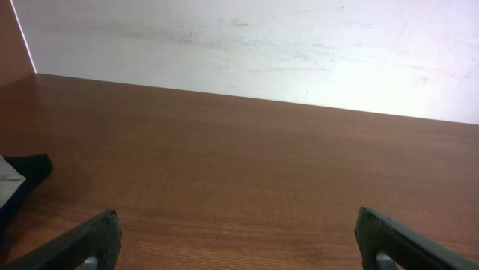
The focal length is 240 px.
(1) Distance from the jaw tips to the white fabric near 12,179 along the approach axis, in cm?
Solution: Approximately 17.0 cm
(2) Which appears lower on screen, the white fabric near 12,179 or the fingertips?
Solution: The fingertips
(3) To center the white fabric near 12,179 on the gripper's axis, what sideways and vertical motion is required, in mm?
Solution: Left 281 mm, then down 107 mm
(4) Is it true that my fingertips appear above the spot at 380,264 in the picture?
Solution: Yes
